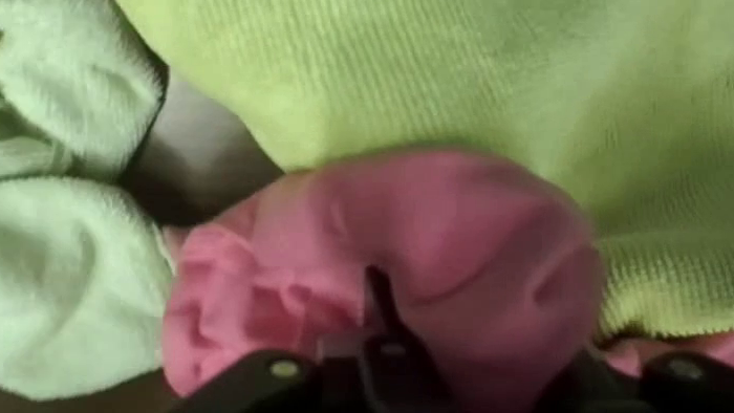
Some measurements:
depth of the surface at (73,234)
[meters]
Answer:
0.299 m
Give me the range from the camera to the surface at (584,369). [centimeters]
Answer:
12.6 cm
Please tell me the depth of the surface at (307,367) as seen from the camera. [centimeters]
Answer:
12.0 cm
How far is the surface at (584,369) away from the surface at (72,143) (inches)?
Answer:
9.2 in
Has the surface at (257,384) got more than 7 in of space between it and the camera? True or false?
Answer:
False
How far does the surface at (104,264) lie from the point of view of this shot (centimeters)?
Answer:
30.8 cm
